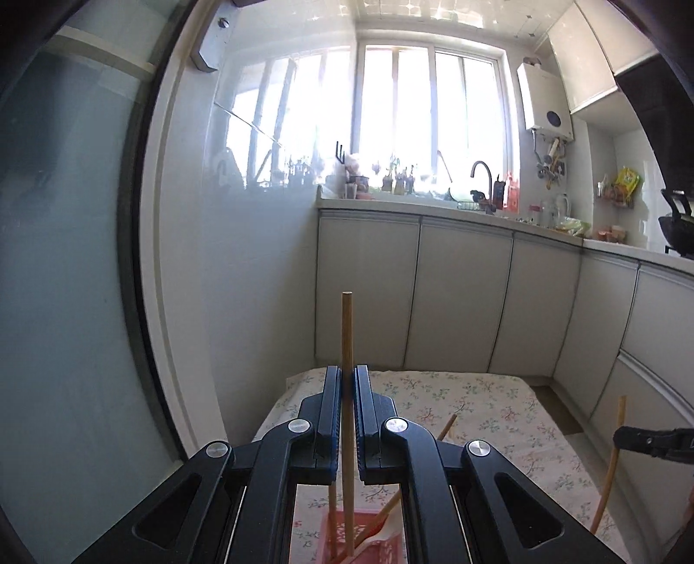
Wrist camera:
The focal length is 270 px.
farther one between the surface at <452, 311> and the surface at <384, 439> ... surface at <452, 311>
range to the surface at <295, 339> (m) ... 0.930
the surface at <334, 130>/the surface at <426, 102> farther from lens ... surface at <426, 102>
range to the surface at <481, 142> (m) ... 1.390
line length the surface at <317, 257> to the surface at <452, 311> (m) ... 0.595
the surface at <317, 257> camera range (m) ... 1.078
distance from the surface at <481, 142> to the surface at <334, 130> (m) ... 1.033
